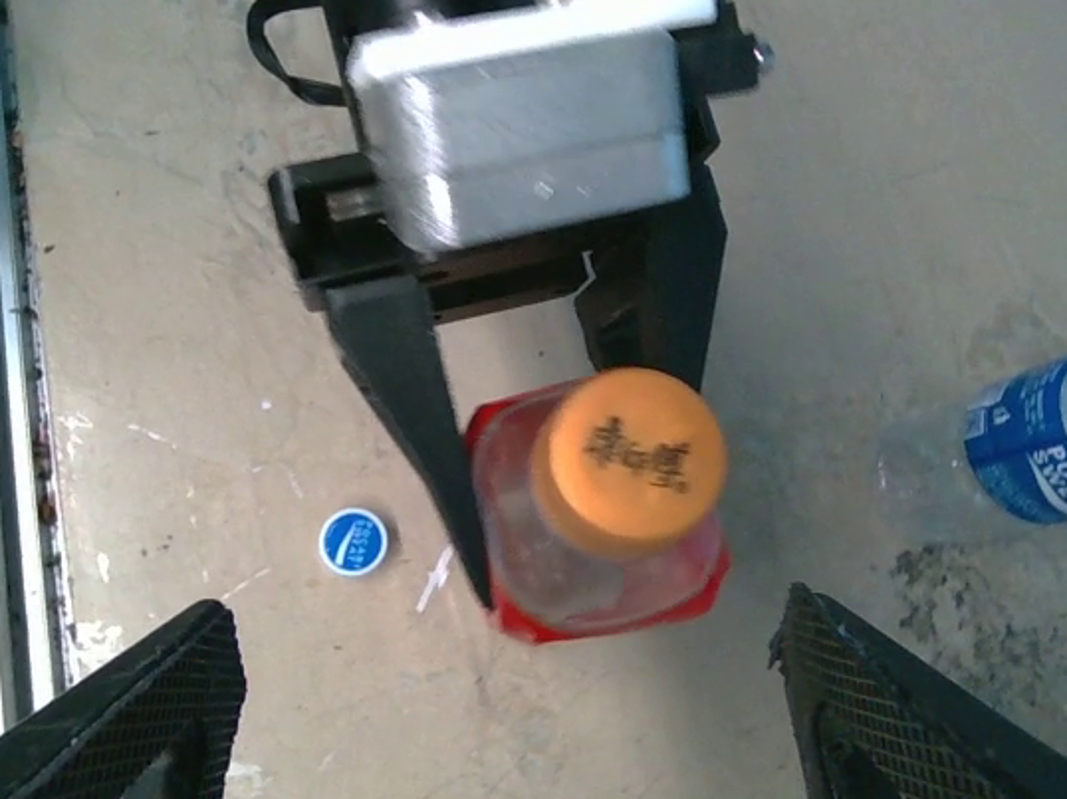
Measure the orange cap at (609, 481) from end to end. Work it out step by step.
Real size ≈ 3.2 cm
Opposite edges: (560, 531), (697, 394)
Size in the image = √((697 - 560)² + (531 - 394)²) = 194 px
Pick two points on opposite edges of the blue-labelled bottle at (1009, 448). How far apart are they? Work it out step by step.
Real size ≈ 6.5 cm
Opposite edges: (996, 383), (1027, 531)
Size in the image = √((1027 - 996)² + (531 - 383)²) = 151 px
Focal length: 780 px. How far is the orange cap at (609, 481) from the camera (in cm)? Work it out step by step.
Distance = focal length × real size / size in the image = 780 × 3.2 / 194 = 12.9 cm
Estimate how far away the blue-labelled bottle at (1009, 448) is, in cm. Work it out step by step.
Distance = focal length × real size / size in the image = 780 × 6.5 / 151 = 33.6 cm
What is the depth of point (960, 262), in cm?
45.7
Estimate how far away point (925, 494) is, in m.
0.361
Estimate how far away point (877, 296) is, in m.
0.439
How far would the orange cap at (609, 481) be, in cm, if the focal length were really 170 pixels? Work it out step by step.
Distance = focal length × real size / size in the image = 170 × 3.2 / 194 = 2.8 cm
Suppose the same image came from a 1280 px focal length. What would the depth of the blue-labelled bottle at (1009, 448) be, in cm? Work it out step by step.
Distance = focal length × real size / size in the image = 1280 × 6.5 / 151 = 55.1 cm
